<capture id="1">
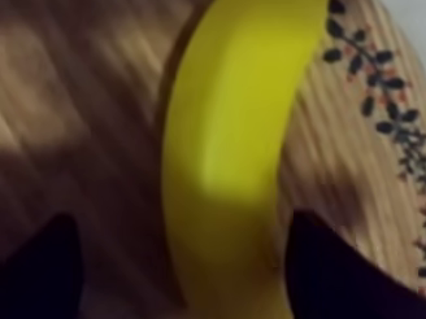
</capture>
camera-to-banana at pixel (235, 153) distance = 13 centimeters
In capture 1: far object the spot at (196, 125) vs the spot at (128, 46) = the spot at (128, 46)
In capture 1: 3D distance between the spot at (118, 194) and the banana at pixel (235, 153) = 5 centimeters
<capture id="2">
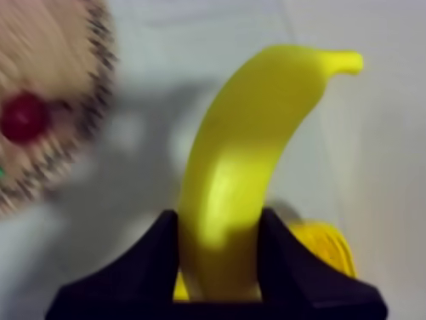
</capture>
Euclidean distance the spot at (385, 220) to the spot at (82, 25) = 44 centimeters
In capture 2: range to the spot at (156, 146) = 34 centimeters
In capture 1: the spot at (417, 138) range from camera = 18 centimeters
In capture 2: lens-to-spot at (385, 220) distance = 40 centimeters
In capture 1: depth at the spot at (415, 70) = 17 centimeters
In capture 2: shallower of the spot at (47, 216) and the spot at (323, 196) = the spot at (47, 216)
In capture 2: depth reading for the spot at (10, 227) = 27 centimeters
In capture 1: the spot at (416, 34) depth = 18 centimeters
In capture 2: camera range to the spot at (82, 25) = 30 centimeters
